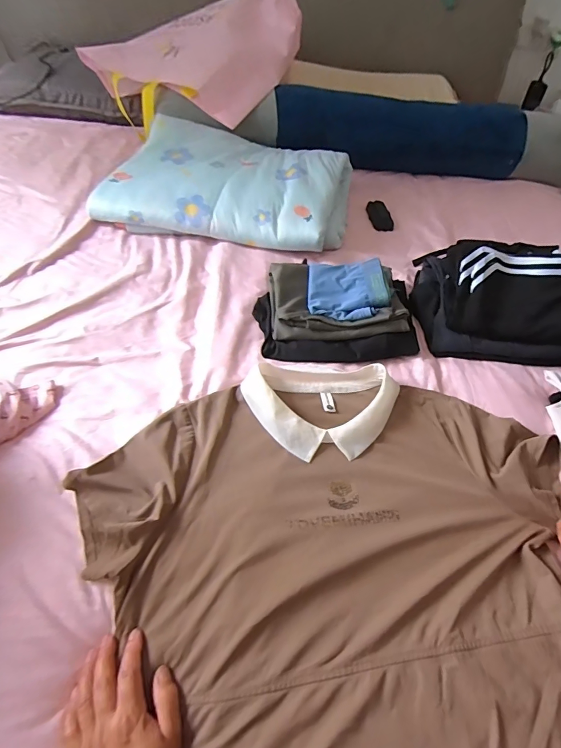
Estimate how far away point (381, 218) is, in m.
1.040
